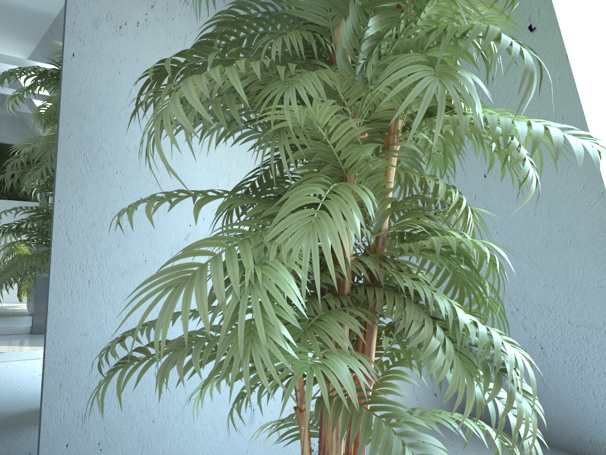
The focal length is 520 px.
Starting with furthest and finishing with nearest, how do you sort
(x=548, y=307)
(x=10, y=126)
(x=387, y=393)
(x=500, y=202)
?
(x=548, y=307), (x=500, y=202), (x=10, y=126), (x=387, y=393)

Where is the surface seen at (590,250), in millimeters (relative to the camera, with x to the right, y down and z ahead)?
(991, 78, 1806)

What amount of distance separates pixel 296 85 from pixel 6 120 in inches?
50.1

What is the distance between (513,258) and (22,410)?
1844 mm

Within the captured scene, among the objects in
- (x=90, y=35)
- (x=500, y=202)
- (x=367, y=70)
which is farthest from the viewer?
(x=500, y=202)

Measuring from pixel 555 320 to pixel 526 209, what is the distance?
0.53 metres

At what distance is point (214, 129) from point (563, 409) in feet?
6.93

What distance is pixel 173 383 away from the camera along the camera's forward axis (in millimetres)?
1990

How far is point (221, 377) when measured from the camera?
0.70m

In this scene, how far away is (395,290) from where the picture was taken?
40.3 inches

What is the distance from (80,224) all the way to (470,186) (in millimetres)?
1430

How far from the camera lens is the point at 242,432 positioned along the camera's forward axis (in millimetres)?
2172

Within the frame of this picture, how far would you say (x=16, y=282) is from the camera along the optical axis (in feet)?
5.54

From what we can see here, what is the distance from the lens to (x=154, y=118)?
0.72 m

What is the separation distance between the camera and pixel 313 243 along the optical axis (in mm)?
783

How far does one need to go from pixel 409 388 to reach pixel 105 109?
201cm

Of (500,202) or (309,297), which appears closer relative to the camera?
(309,297)

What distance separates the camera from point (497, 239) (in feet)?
6.81

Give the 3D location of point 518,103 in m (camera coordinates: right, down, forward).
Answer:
(0.69, -0.40, 1.68)

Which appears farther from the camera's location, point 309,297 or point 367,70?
point 309,297

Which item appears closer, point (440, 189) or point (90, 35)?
point (440, 189)

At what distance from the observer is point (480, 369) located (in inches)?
50.7

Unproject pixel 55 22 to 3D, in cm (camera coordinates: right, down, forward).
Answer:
(-82, -68, 174)
